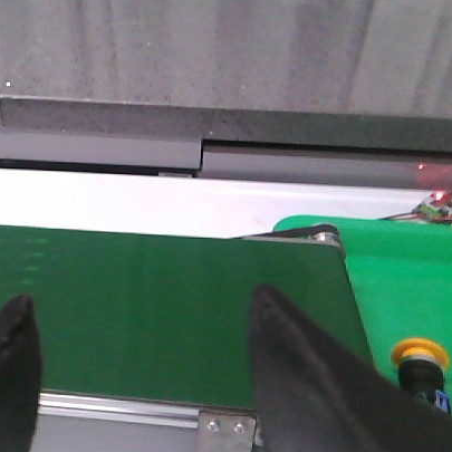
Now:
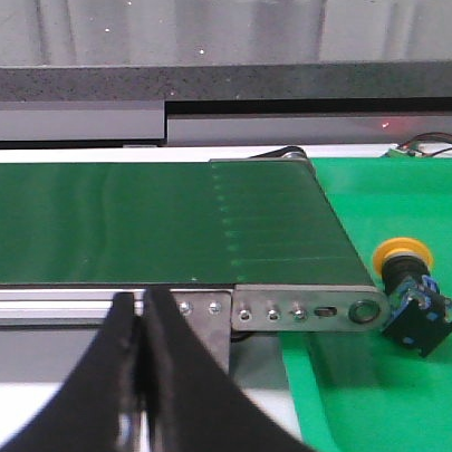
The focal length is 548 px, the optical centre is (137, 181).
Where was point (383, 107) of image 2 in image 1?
[421, 154]
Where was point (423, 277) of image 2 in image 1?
[437, 392]
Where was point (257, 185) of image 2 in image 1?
[287, 277]
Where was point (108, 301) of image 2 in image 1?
[144, 414]
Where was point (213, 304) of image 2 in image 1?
[239, 424]
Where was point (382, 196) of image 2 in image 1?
[408, 263]
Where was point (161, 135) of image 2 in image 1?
[196, 165]
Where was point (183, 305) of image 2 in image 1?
[212, 423]
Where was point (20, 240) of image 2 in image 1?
[66, 334]
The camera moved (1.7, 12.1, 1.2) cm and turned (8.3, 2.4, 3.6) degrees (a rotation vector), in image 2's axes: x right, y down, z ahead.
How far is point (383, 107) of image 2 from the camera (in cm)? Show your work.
Same point in image 1: (421, 154)
Lens distortion: small
Without the rotation = (421, 154) rotated by (-8.3, -2.4, -3.6) degrees = (393, 216)
Parallax in y = 216 - 107 = 109 px
Pixels from centre = 216 - 181 = 35 px
Depth = (focal length * move down - pixels from centre * move ahead) / parallax = (548 * 12.1 - 35 * 1.2) / 109 = (6630.8 - 42) / 109 = 6588.8 / 109 = 60.4 cm
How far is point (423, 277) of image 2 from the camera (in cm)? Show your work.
Same point in image 1: (437, 392)
Lens distortion: small
Without the rotation = (437, 392) rotated by (-8.3, -2.4, -3.6) degrees = (442, 463)
Parallax in y = 463 - 277 = 186 px
Pixels from centre = 463 - 181 = 282 px
Depth = (focal length * move down - pixels from centre * move ahead) / parallax = (548 * 12.1 - 282 * 1.2) / 186 = (6630.8 - 338.4) / 186 = 6292.4 / 186 = 33.8 cm
